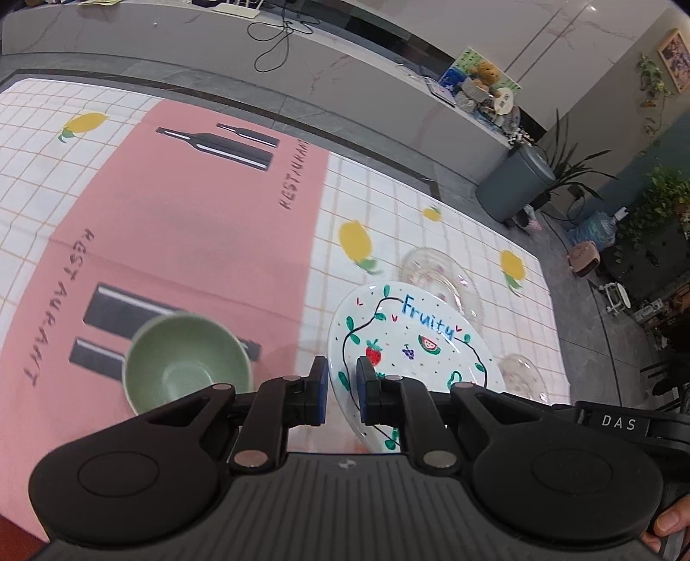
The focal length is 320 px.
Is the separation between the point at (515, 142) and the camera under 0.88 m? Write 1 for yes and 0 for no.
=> 0
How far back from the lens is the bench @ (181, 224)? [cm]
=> 31.8 cm
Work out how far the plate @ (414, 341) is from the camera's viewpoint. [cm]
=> 20.6 cm
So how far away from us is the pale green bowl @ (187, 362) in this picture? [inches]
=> 9.7 in
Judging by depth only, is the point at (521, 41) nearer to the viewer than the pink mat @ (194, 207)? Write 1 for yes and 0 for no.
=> 0
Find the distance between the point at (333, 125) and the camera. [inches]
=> 51.8 in
